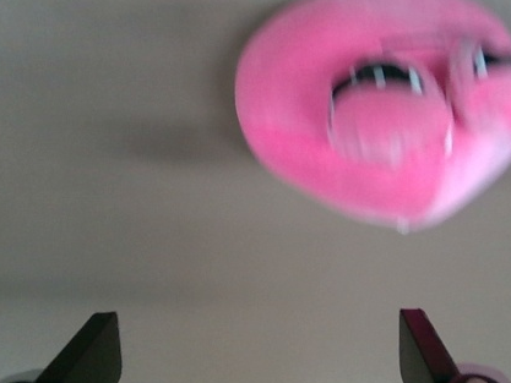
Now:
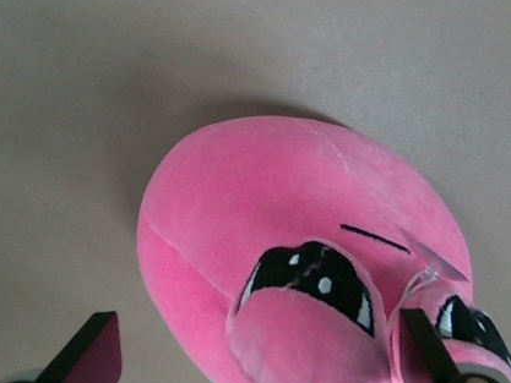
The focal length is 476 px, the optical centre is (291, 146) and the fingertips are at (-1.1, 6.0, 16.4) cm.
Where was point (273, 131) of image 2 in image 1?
[305, 10]
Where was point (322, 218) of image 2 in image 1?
[366, 45]
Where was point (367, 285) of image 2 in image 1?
[410, 64]
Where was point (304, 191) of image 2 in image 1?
[345, 37]
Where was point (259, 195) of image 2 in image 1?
[312, 56]
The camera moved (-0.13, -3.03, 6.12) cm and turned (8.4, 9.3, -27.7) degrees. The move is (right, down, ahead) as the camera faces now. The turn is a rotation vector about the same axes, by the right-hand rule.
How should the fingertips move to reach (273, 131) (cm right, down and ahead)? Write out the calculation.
Same point in image 1: (305, 10)
Lens distortion: small
Without the rotation = (305, 10) rotated by (-8.4, -9.3, 27.7) degrees = (275, 84)
Parallax in y = 84 - 131 = -47 px
Pixels from centre = 84 - 146 = -62 px
Depth = (focal length × move down - pixels from centre × move ahead) / parallax = (476 × (-3.03) - (-62) × 6.12) / (-47) = (-1442.28 - (-379.44)) / (-47) = -1062.84 / (-47) = 22.6 cm
Right of the camera = (x - centre x) × depth / focal length = (273 - 291) × 22.6 / 476 = -0.9 cm
Down from the camera = (y - centre y) × depth / focal length = (131 - 146) × 22.6 / 476 = -0.7 cm
From the fingertips = (right, down, depth) - fingertips = (-0.9, -0.7, 22.6) - (-1.1, 6.0, 16.4) = (0.2, -6.7, 6.2) cm
Between the fingers? no
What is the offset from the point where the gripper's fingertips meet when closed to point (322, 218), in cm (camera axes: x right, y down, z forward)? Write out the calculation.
Same point in image 1: (366, 45)
Lens distortion: small
Without the rotation = (366, 45) rotated by (-8.4, -9.3, 27.7) degrees = (311, 142)
Parallax in y = 142 - 218 = -76 px
Pixels from centre = 142 - 146 = -4 px
Depth = (focal length × move down - pixels from centre × move ahead) / parallax = (476 × (-3.03) - (-4) × 6.12) / (-76) = (-1442.28 - (-24.48)) / (-76) = -1417.8 / (-76) = 18.7 cm
Right of the camera = (x - centre x) × depth / focal length = (322 - 291) × 18.7 / 476 = 1.2 cm
Down from the camera = (y - centre y) × depth / focal length = (218 - 146) × 18.7 / 476 = 2.8 cm
From the fingertips = (right, down, depth) - fingertips = (1.2, 2.8, 18.7) - (-1.1, 6.0, 16.4) = (2.3, -3.2, 2.3) cm
Between the fingers? no
